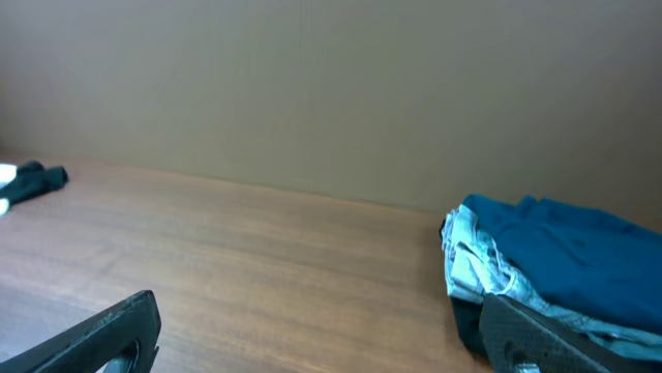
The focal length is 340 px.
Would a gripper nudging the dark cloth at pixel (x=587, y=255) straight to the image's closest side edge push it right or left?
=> right
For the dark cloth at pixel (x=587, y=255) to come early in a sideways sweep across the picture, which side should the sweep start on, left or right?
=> right
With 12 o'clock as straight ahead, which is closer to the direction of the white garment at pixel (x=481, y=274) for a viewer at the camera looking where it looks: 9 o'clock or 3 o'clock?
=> 3 o'clock
